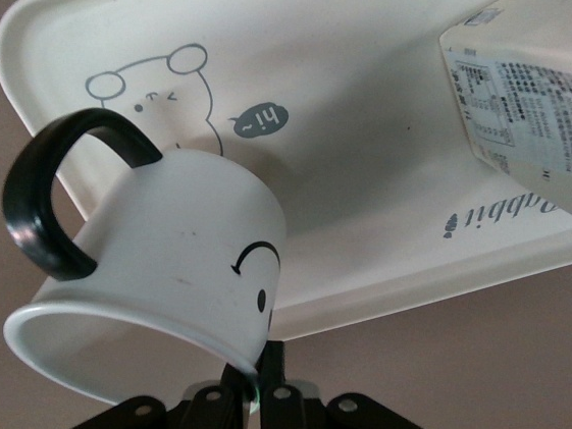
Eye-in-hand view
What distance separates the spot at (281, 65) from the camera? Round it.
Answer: Somewhere near 19 cm.
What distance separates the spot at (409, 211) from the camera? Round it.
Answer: Somewhere near 23 cm.
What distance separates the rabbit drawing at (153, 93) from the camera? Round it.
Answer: Somewhere near 19 cm.
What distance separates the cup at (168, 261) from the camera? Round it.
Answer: Somewhere near 12 cm.
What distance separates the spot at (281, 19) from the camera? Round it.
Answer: Somewhere near 18 cm.
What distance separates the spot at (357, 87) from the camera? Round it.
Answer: Somewhere near 19 cm.
